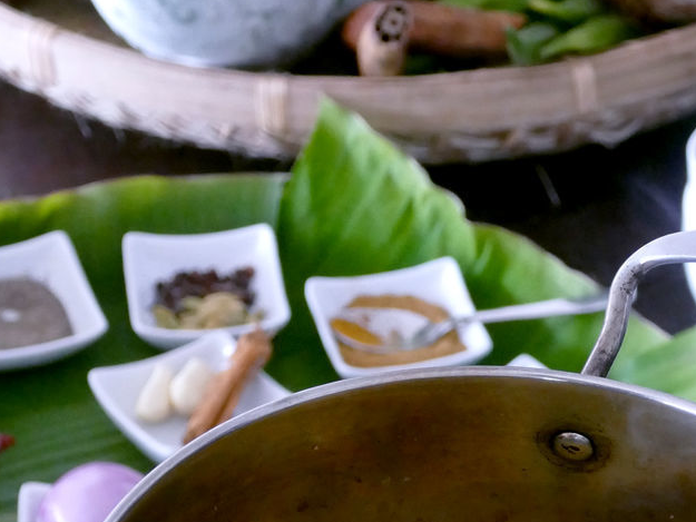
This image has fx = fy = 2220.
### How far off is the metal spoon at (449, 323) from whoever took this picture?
39 inches

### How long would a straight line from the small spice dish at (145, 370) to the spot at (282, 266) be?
4 inches

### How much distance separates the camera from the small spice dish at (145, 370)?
38 inches

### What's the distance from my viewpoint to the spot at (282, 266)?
41 inches

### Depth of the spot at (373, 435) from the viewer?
27 inches

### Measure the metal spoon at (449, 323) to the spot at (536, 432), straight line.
12 inches

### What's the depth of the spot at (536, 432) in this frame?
27 inches

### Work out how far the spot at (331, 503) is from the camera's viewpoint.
28 inches

